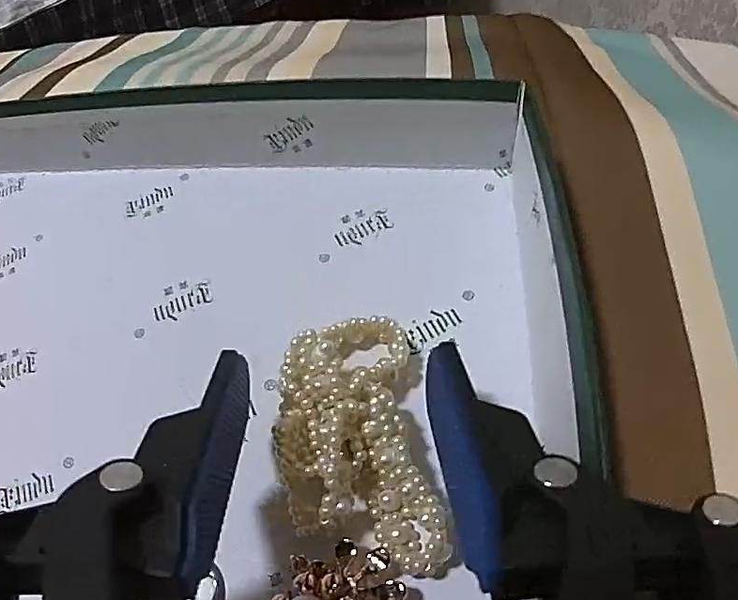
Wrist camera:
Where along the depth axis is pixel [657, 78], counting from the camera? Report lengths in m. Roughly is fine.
0.24 metres
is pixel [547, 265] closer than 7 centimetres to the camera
nope
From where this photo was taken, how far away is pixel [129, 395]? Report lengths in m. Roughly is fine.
0.15 metres
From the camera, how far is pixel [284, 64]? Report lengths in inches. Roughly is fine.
10 inches
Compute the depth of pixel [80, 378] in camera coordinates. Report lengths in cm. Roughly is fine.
15 centimetres
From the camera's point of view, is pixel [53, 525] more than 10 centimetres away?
nope
